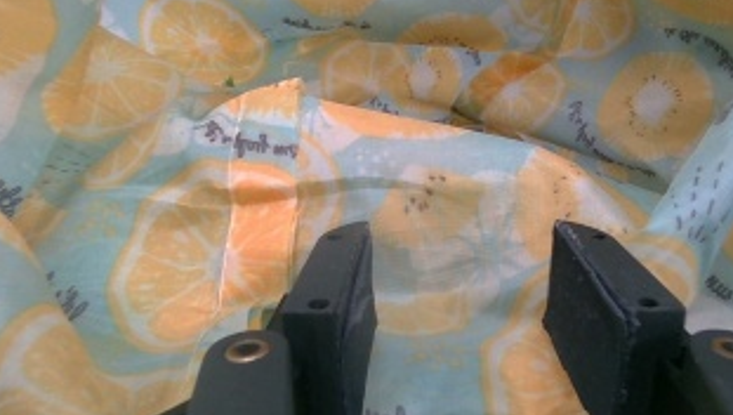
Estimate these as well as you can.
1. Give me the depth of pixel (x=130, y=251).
14.7 cm
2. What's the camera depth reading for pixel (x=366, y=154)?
15.1 cm
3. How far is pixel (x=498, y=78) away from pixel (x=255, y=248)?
13.6 cm
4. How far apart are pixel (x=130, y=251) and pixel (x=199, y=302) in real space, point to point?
2.6 cm
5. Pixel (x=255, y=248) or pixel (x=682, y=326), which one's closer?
Pixel (x=682, y=326)
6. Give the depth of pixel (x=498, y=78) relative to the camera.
22.3 cm
